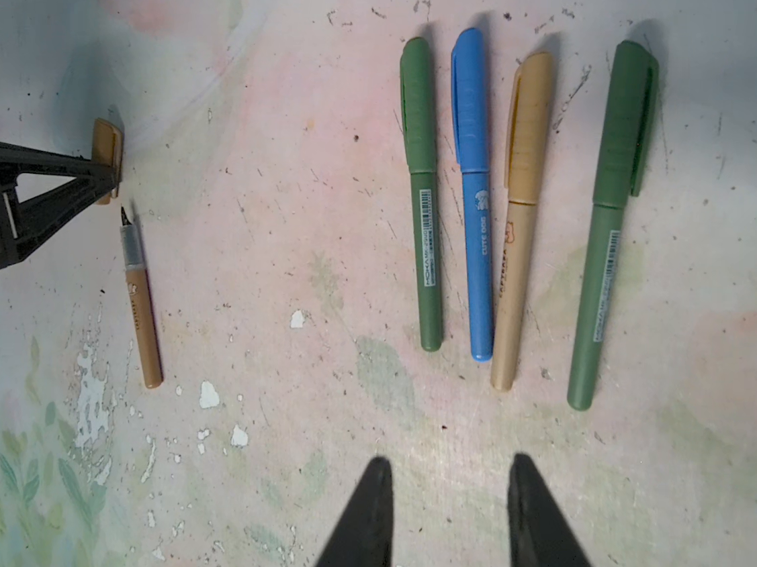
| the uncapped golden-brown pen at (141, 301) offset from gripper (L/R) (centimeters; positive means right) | -21.5 |
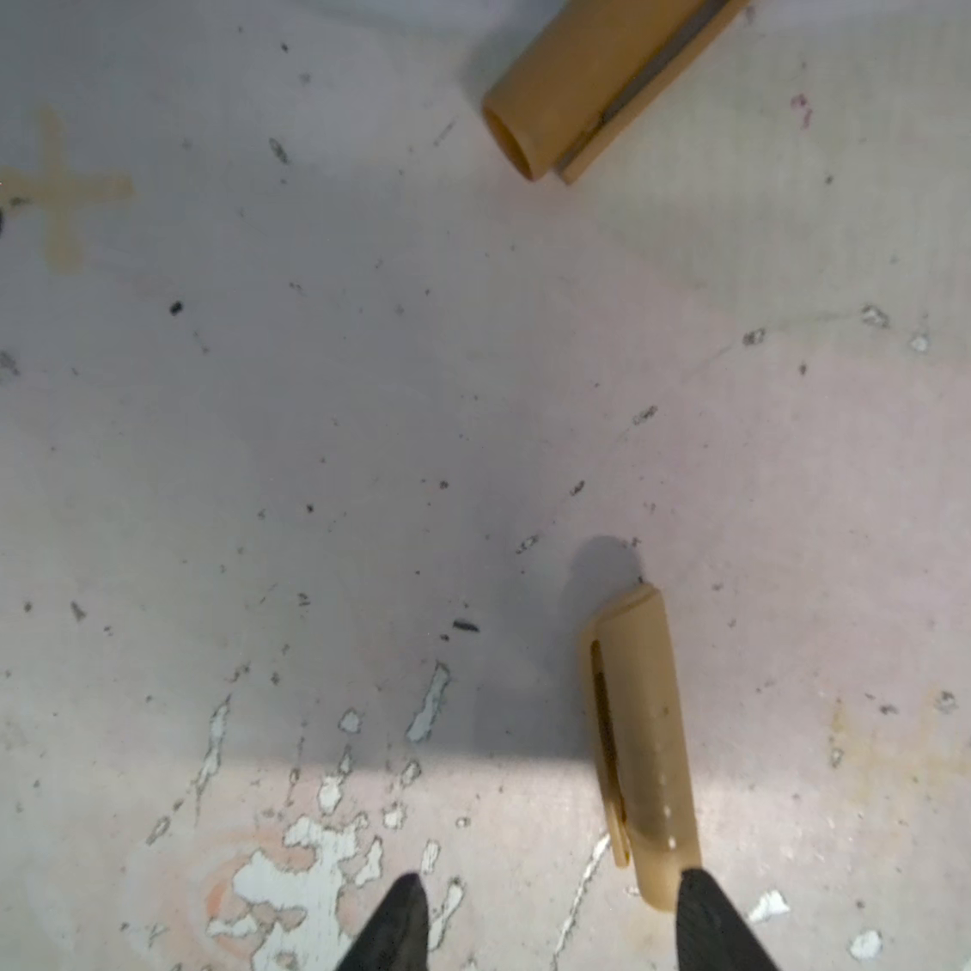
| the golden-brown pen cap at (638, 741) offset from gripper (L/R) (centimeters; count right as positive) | +1.5 |
